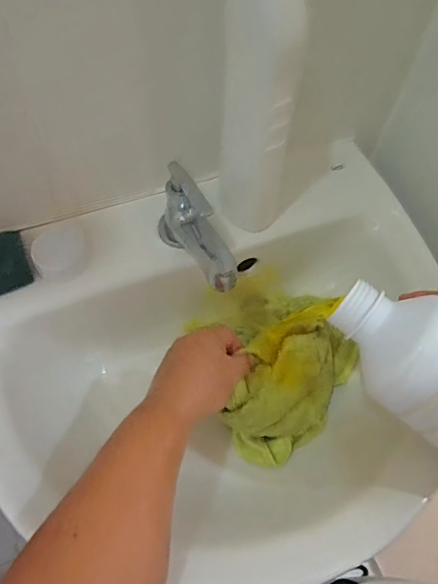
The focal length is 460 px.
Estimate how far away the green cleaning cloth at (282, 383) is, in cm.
46.3
